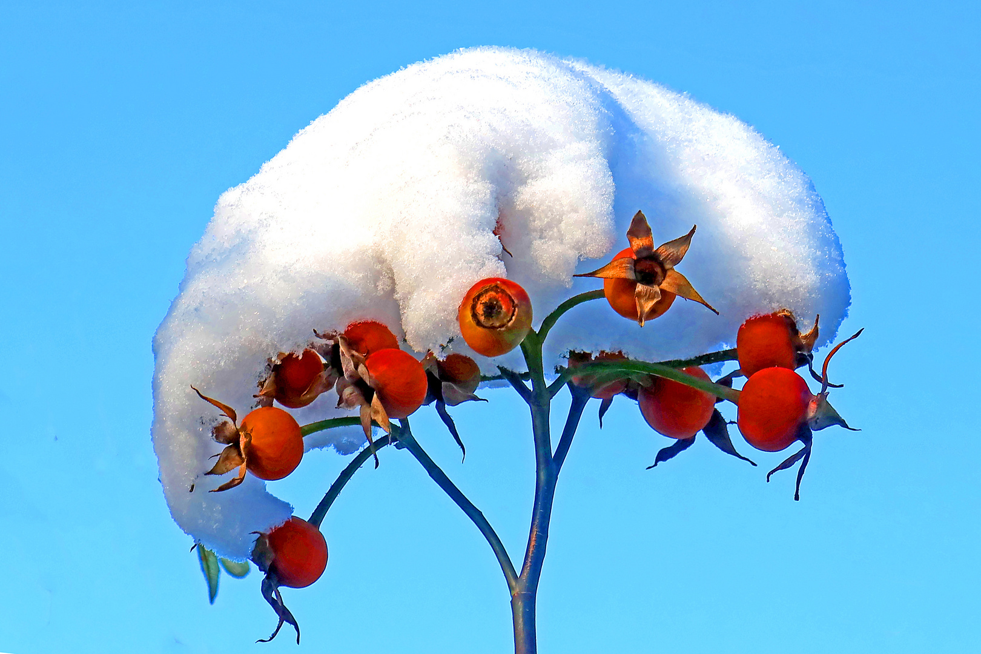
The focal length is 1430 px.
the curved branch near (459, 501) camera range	11.0 in
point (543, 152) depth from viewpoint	9.9 in
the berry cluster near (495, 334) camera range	9.0 in
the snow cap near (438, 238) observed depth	9.3 in
